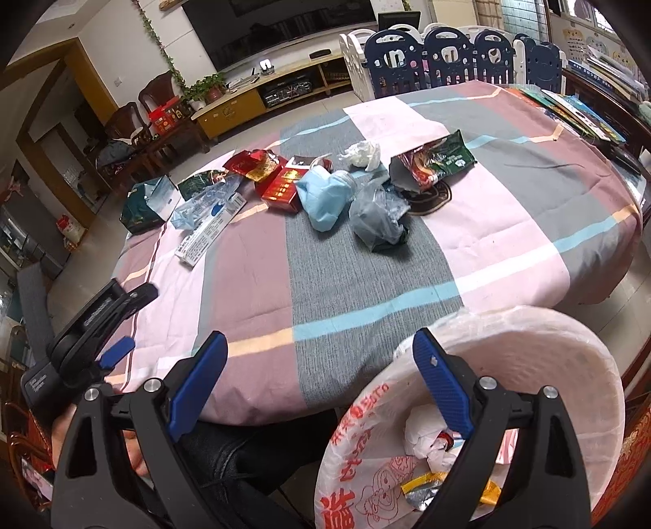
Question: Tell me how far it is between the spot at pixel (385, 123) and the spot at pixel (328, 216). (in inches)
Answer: 10.7 inches.

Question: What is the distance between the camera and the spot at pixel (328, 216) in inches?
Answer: 10.6 inches.

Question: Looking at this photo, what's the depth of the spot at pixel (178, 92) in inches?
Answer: 74.1 inches.

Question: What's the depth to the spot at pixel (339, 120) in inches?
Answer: 18.3 inches.

